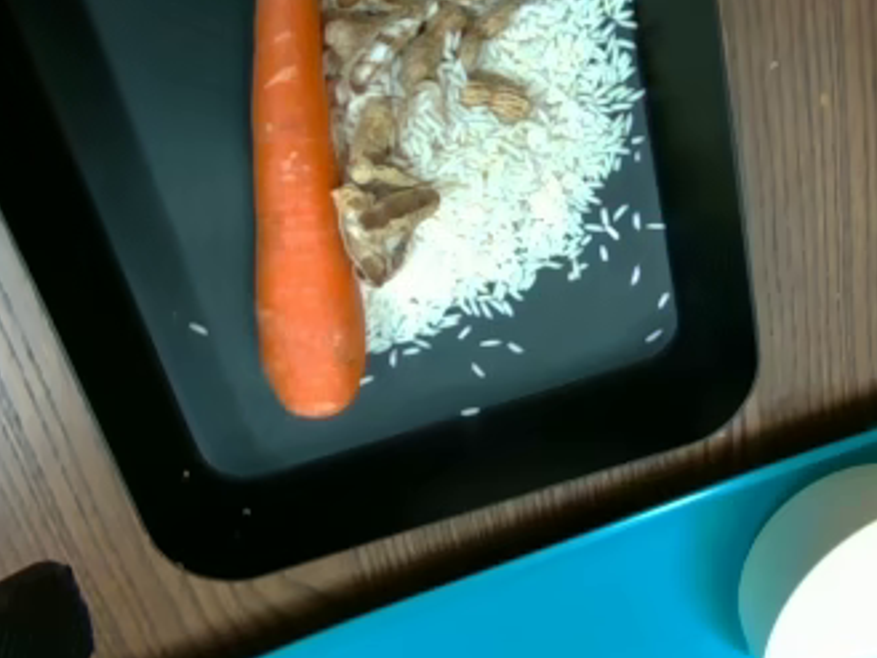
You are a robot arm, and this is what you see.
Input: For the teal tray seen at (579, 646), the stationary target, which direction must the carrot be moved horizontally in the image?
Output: right
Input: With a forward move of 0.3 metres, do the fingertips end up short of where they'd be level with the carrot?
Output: no
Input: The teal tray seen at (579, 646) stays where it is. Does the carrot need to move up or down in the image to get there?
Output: down
